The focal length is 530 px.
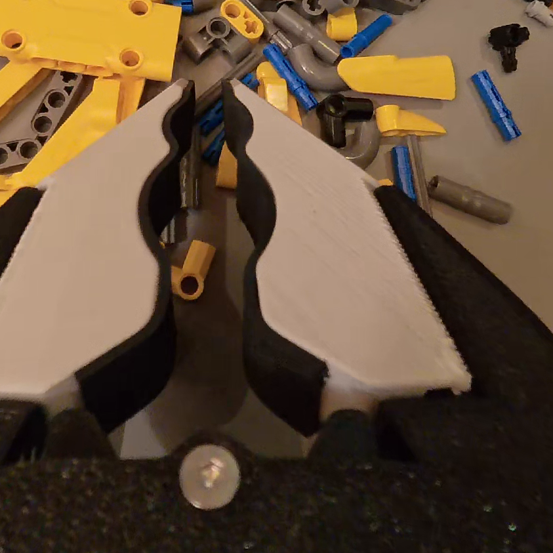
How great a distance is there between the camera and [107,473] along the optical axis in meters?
0.057

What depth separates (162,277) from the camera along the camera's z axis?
0.259 feet

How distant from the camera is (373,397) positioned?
7.1 centimetres

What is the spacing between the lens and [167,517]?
56 millimetres

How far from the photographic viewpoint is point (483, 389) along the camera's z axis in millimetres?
73

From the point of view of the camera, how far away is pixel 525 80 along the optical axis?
0.178 m

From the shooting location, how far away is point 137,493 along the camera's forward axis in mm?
56

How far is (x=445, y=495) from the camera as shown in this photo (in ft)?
0.197

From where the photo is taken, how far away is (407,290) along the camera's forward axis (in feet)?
0.269
